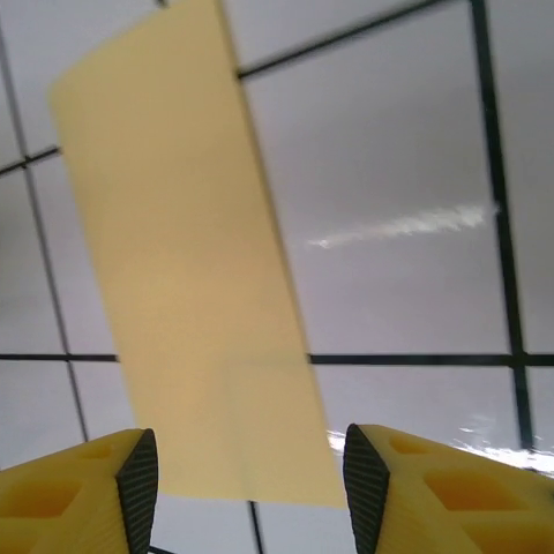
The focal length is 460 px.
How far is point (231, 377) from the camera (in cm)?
18.0
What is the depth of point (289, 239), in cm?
15.6
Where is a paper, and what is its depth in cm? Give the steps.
Position in the image: (184, 266)
Endpoints: (130, 28), (248, 497)
Span in the image = sqrt((248 - 130)^2 + (497 - 28)^2) = 484 px
True span ≈ 19.2 cm
Depth = focal length * true span / span in the image = 460 * 19.2 / 484 = 18.2 cm
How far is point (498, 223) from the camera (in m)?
0.122
